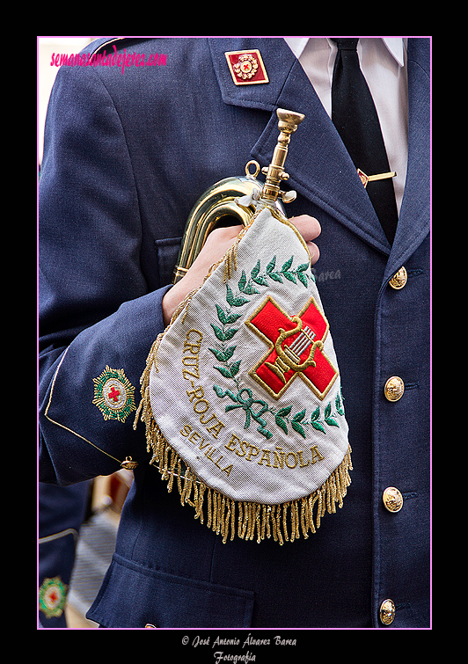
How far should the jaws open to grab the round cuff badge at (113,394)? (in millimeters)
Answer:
Width-wise, the round cuff badge at (113,394) comes in at 41 mm.
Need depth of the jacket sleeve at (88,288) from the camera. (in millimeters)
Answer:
In this image, the depth of the jacket sleeve at (88,288) is roughly 849 mm.
